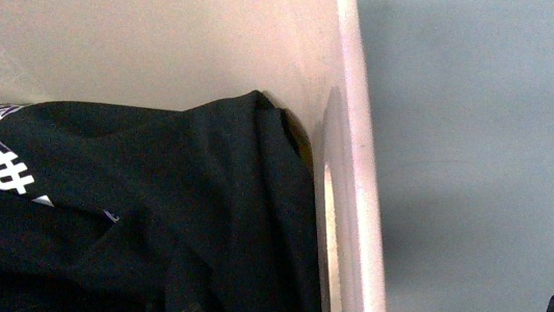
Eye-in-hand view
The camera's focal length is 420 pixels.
Q: Left or right: where is the black clothes seen at (153, 203) relative to the jaws?
A: For the black clothes seen at (153, 203), it's left.
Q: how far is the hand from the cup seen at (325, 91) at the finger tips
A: I'd need a view that shows the cup, and this one doesn't.
